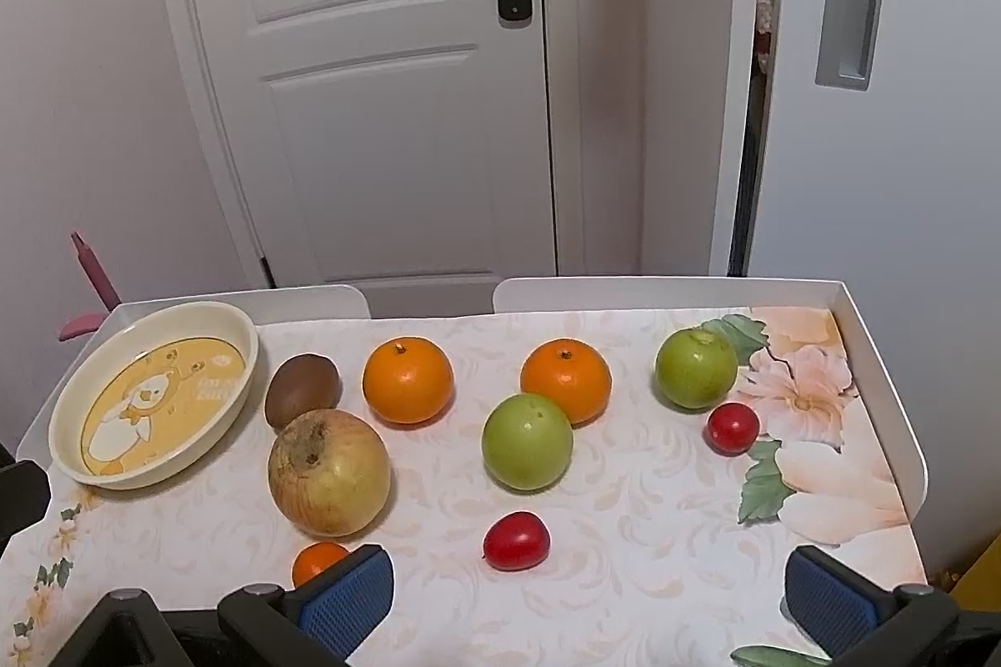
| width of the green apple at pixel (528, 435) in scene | 53 mm |
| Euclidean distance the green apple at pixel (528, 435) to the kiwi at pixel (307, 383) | 173 mm |
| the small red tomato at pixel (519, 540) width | 37 mm |
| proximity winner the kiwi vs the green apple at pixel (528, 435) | the green apple |
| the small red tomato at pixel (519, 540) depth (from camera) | 326 mm |
